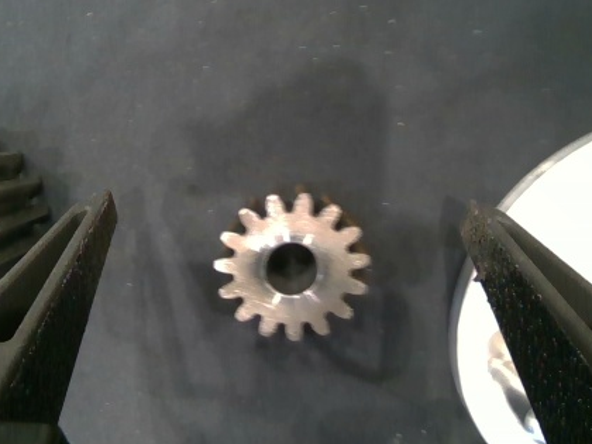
Taking depth into account, the smaller gear at pixel [292, 267] and the point at [59, 432] are 8.4 centimetres apart.
The estimated depth of the smaller gear at pixel [292, 267] from the camera is 13.6 centimetres.
From where the picture was taken, the point at [526, 244] is about 10.9 centimetres away.
In camera coordinates, the point at [327, 71] has a depth of 14.2 centimetres.
Of the point at [59, 432] and the point at [496, 286], the more distant from the viewpoint is the point at [496, 286].
Along the optical axis, the point at [322, 379] is offset behind the point at [167, 89] by 2.1 centimetres.
The point at [443, 155] has a depth from the camera of 14.8 centimetres.
